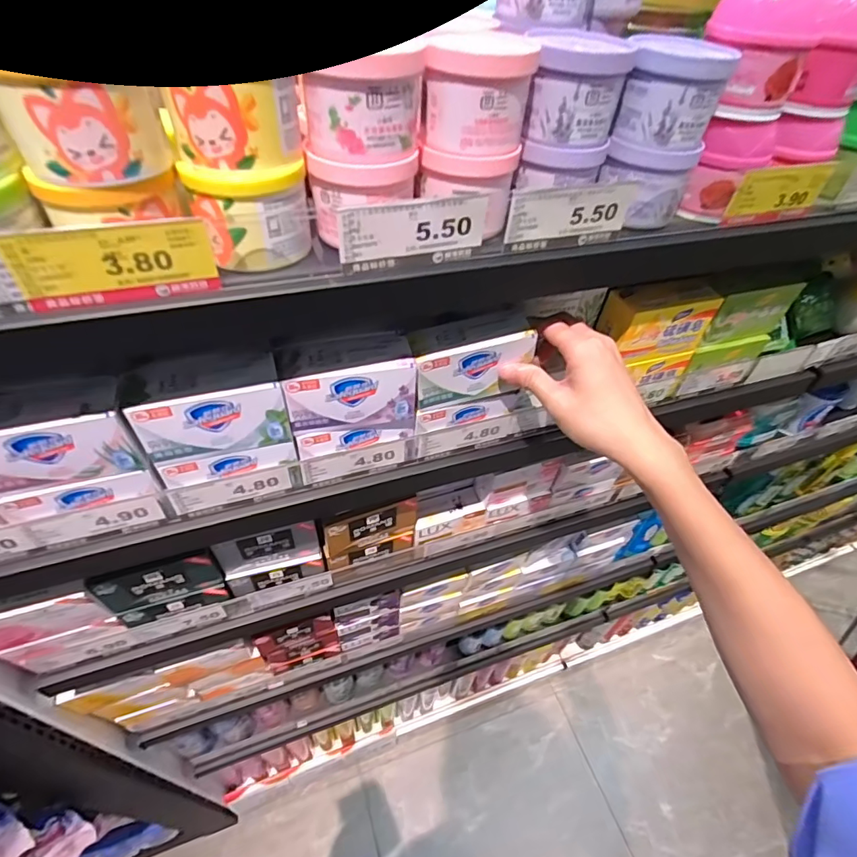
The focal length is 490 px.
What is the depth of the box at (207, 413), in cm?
35.4
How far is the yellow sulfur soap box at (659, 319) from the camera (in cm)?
45.9
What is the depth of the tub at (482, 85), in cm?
28.6
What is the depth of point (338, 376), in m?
0.36
